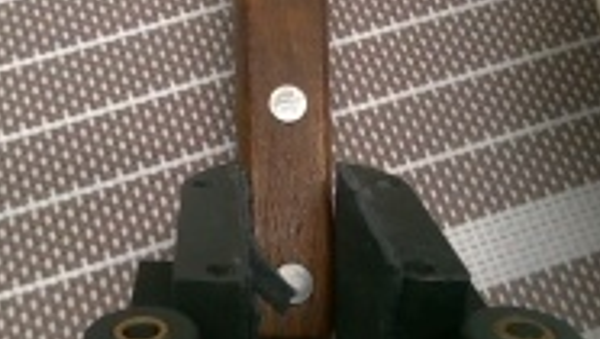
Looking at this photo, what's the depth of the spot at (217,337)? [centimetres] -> It's about 7.4 centimetres away.
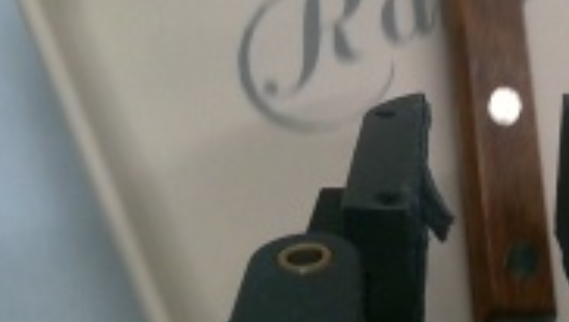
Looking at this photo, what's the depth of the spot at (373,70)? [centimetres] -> It's about 13.1 centimetres away.
